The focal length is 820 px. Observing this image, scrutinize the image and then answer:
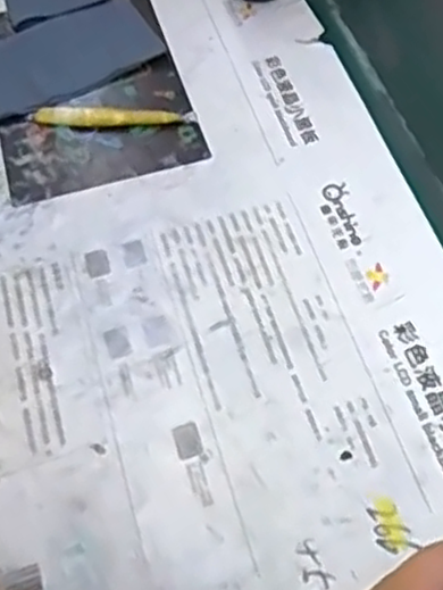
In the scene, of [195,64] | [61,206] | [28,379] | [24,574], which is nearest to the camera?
[24,574]

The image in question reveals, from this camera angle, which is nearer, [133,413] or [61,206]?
[133,413]

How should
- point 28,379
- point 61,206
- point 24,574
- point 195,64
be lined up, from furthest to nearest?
point 195,64 > point 61,206 > point 28,379 > point 24,574

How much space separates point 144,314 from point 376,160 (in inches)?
7.94

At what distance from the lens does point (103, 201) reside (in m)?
0.583

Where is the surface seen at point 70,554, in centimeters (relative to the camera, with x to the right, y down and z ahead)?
(-8.0, 13.5, 47.6)

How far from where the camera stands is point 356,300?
21.43 inches

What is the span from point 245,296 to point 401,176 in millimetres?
148

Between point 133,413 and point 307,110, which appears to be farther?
point 307,110

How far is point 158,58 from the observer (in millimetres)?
638

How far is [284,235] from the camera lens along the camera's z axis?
56.7cm

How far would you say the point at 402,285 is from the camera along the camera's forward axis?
54.8 cm

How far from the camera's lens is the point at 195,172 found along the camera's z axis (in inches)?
23.49

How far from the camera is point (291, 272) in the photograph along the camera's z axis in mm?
554

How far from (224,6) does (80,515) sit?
0.418 m

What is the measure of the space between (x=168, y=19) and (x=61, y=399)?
1.086ft

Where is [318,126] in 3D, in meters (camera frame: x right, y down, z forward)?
(0.074, -0.128, 0.610)

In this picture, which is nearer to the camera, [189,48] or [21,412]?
[21,412]

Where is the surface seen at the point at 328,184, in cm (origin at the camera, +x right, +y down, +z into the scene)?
(7.8, -8.0, 58.5)

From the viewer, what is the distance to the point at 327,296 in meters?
0.545

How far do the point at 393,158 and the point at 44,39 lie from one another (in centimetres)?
29.6

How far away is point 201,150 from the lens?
0.603 meters

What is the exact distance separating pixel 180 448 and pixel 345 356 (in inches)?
4.55
